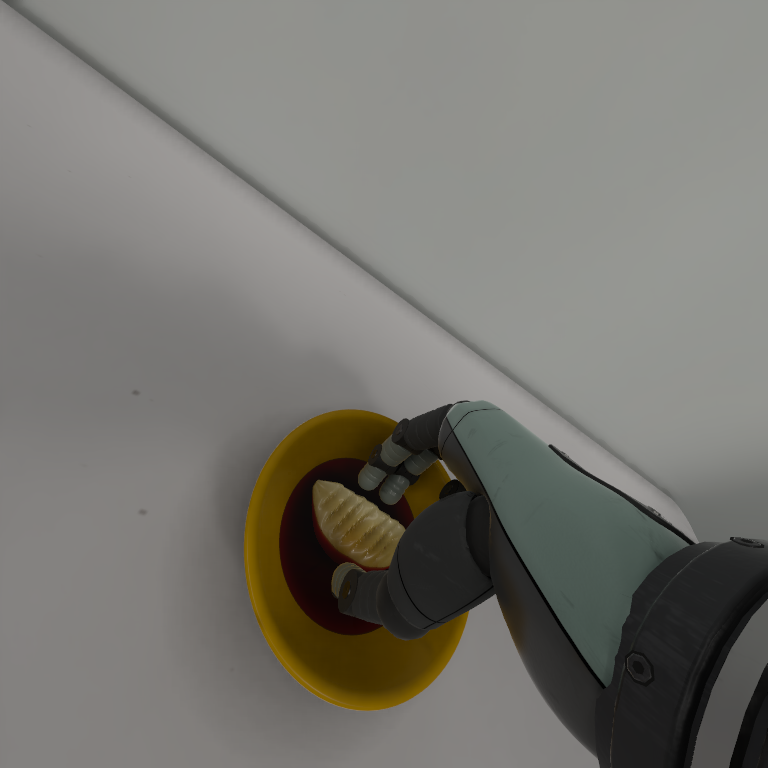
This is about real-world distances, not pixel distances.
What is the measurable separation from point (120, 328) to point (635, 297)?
47.9 centimetres

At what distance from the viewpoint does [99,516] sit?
14.2 cm

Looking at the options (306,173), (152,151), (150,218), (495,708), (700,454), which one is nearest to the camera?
(495,708)

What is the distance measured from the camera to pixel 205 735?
12.9 cm

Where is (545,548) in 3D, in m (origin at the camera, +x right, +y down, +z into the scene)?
(0.035, 0.035, 0.069)

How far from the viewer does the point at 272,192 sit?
34.2 centimetres

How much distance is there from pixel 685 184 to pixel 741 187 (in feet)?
0.15

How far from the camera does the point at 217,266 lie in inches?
9.95

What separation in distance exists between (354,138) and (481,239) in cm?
15.9

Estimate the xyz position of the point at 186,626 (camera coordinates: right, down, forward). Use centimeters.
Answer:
(-8.8, 10.8, 14.1)

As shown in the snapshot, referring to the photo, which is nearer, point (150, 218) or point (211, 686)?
point (211, 686)

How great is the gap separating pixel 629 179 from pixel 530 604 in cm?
37.1

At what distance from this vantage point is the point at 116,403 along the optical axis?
167 mm

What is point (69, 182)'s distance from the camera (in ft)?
0.70

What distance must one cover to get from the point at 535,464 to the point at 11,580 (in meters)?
0.19

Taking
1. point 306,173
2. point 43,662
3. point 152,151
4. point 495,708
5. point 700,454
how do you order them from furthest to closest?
point 700,454, point 306,173, point 152,151, point 495,708, point 43,662

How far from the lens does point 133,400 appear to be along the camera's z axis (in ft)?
0.57

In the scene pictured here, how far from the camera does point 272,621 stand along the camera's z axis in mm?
123

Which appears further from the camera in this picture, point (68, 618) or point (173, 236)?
point (173, 236)

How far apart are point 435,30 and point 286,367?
27.9 cm

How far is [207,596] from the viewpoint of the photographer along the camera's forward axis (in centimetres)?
15.0

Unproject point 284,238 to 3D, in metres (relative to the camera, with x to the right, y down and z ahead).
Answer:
(-0.101, -0.147, 0.321)

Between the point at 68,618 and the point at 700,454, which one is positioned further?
the point at 700,454
